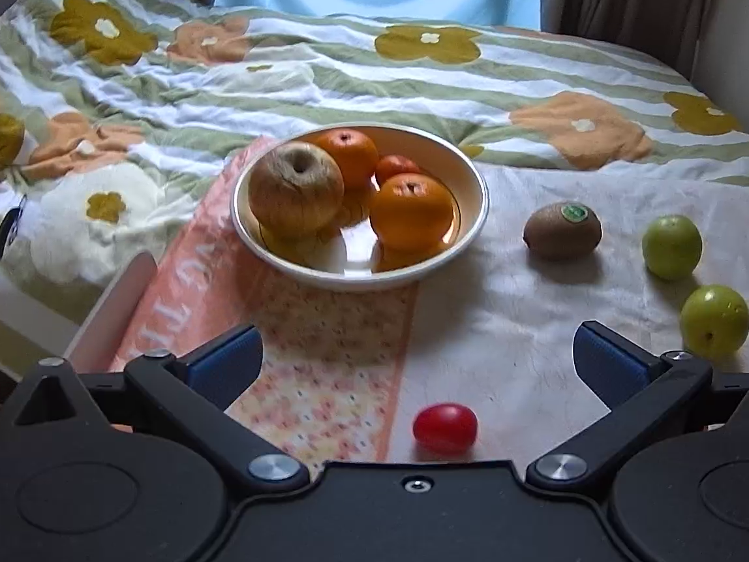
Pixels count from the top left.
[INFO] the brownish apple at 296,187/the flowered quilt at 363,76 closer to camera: brownish apple
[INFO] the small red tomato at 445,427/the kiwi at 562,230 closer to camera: small red tomato
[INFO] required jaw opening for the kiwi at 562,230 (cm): 4.5
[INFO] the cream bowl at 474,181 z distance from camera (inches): 15.4
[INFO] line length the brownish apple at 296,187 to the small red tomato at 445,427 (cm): 18.3
